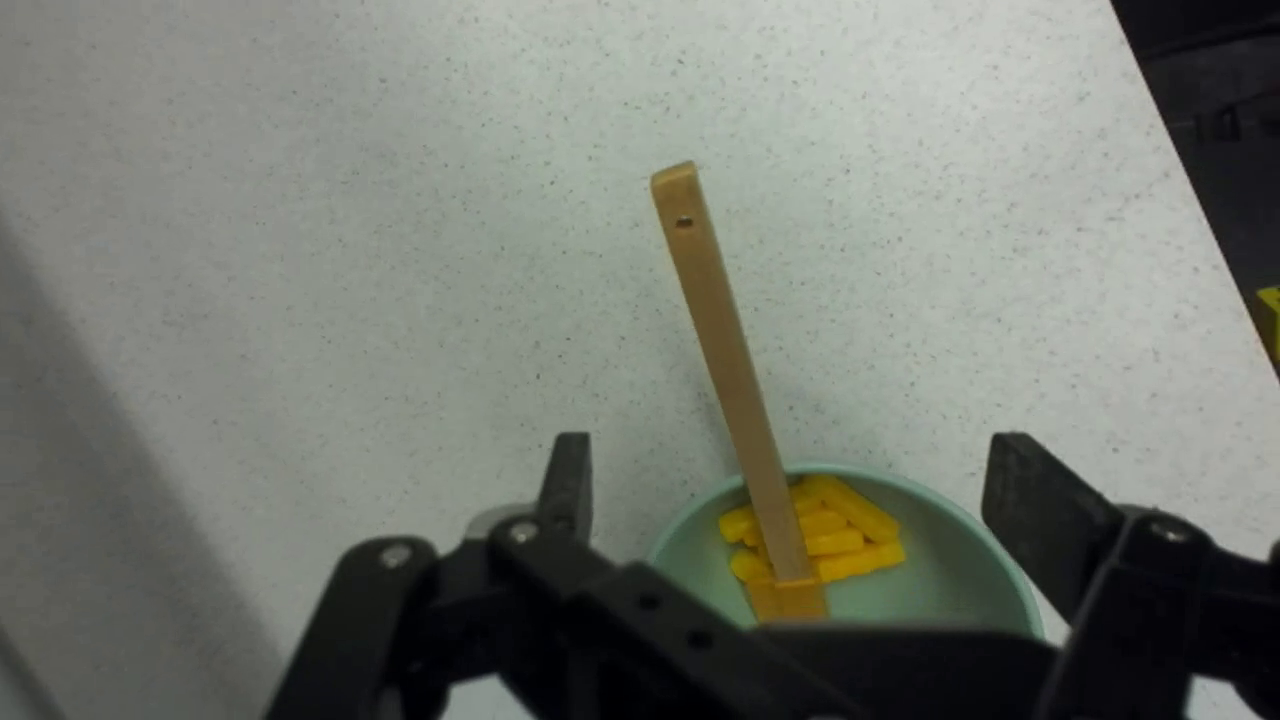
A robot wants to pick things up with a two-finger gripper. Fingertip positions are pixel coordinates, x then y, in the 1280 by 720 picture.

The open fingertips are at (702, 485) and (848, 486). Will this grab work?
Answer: Yes

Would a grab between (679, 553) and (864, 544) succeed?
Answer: No

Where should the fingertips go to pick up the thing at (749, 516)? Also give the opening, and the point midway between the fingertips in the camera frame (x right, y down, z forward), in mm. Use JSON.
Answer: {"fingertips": [[720, 462], [811, 453]], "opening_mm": 37, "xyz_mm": [50, 39, 298]}

